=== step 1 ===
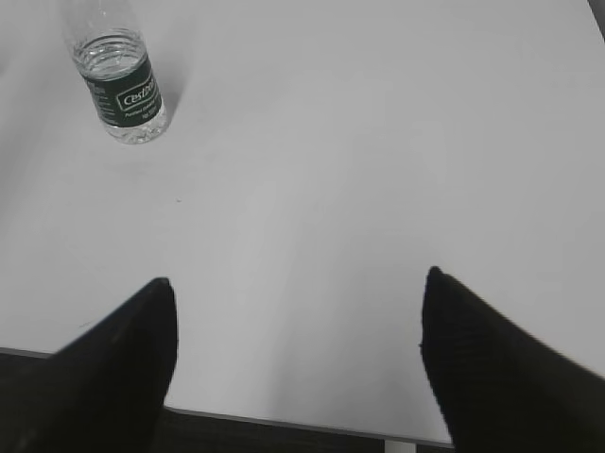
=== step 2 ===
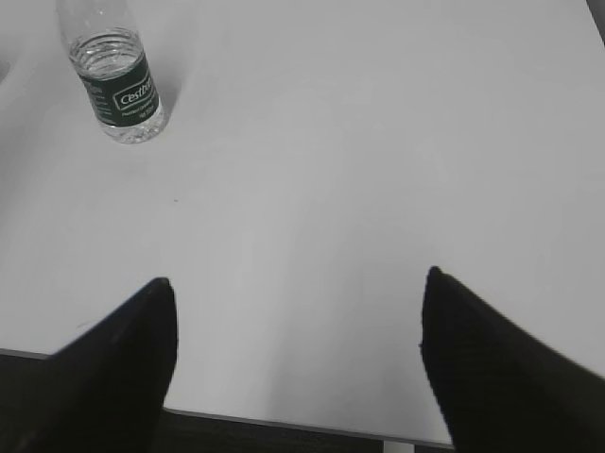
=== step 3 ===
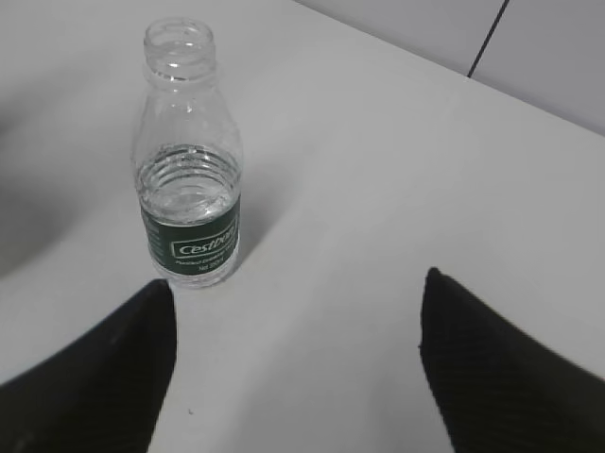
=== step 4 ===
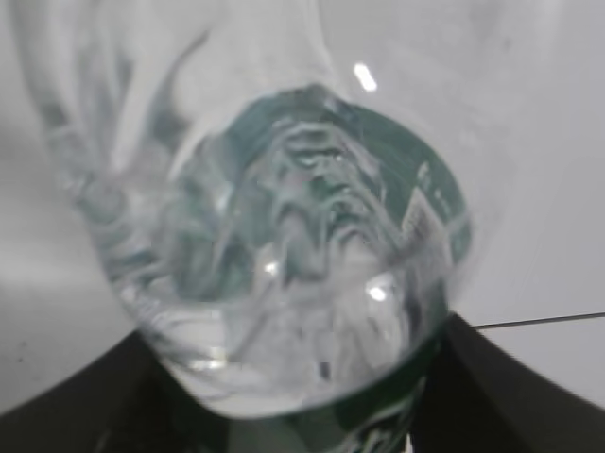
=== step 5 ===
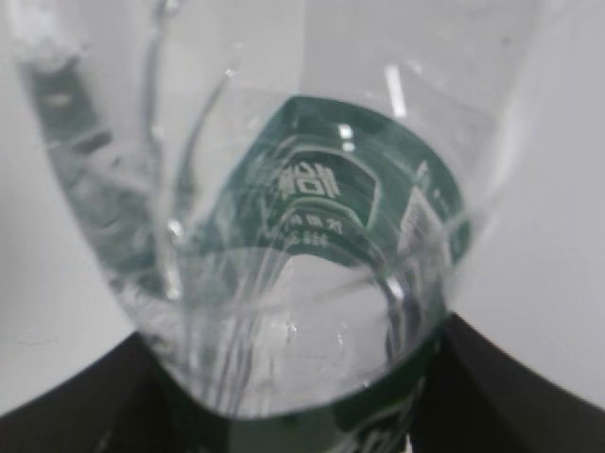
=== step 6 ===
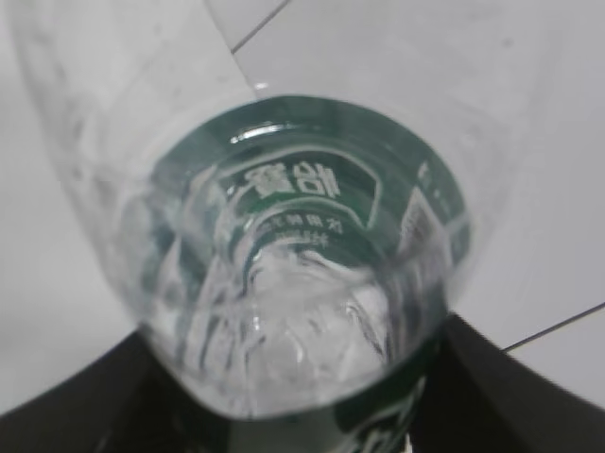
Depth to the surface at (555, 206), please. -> 14.7 inches
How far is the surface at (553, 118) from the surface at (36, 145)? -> 13.8 inches
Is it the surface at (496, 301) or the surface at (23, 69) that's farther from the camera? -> the surface at (496, 301)
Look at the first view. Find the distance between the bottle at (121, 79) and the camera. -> 14.5 inches
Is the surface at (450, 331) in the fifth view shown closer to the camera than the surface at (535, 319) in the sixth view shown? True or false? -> true
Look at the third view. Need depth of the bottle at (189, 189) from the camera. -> 9.3 inches
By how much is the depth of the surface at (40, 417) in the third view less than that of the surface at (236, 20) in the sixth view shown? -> 17.3 inches
